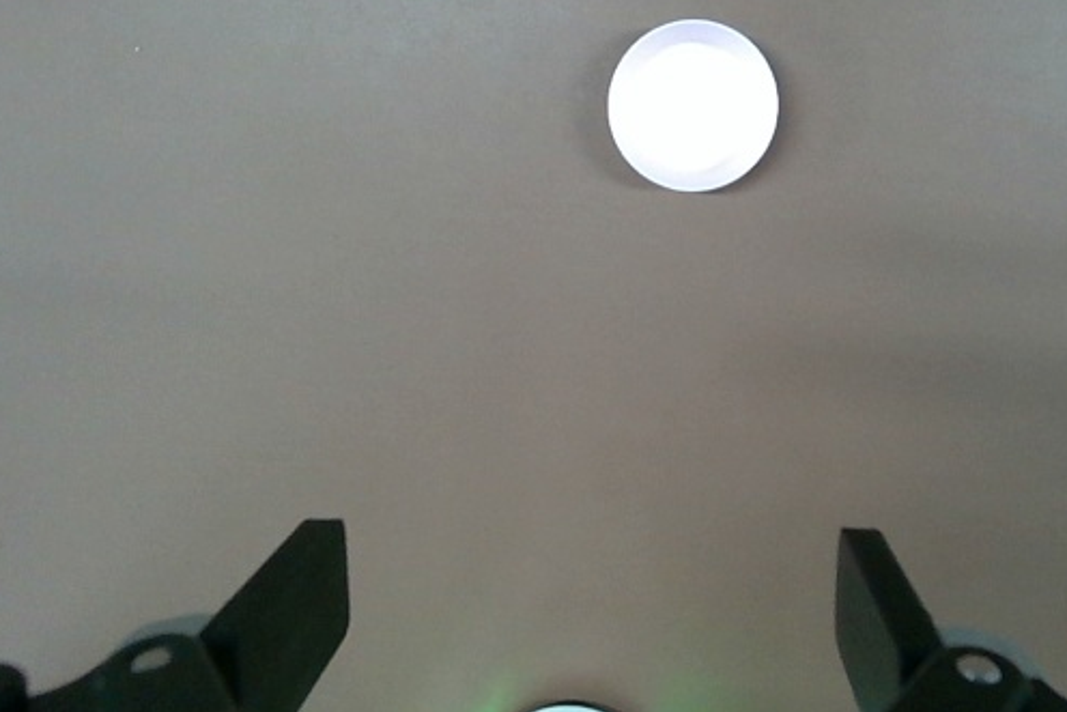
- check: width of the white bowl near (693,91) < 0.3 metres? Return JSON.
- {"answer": true}
